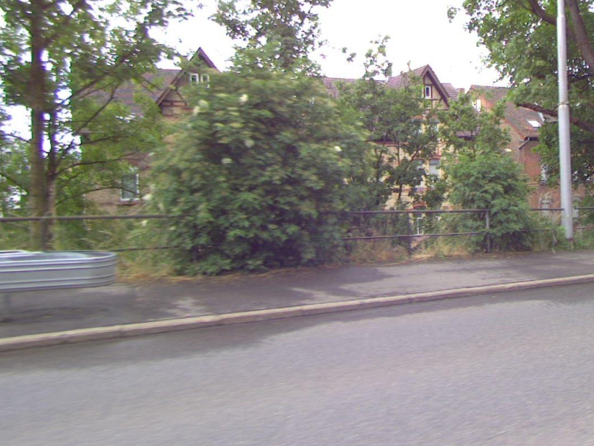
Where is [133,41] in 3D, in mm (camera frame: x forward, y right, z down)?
(10888, -3139, -3371)

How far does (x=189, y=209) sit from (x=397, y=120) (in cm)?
1368

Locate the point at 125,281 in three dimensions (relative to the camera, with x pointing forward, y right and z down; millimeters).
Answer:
(7927, -2319, 754)

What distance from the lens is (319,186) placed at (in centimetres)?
951

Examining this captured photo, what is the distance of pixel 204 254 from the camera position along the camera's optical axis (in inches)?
349

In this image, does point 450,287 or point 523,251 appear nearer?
point 450,287

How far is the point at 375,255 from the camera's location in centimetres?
998

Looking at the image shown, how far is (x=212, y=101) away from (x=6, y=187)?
13554 millimetres

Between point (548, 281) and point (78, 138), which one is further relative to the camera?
point (78, 138)

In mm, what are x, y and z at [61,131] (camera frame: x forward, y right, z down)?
(17239, -6955, -2645)

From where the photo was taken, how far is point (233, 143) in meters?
8.63

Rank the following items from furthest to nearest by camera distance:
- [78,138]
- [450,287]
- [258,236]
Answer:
1. [78,138]
2. [258,236]
3. [450,287]

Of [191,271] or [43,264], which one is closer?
[43,264]

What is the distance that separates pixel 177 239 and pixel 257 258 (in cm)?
126

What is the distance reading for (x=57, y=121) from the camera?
60.0 ft

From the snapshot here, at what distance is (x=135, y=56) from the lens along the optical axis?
1156 centimetres

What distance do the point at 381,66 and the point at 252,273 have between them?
1603cm

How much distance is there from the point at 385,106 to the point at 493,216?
39.7 feet

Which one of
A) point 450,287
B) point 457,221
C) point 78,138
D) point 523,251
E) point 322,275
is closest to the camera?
point 450,287

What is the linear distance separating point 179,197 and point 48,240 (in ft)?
6.00

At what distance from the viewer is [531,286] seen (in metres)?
7.91

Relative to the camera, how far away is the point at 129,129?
55.8ft

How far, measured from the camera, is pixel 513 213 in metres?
11.0
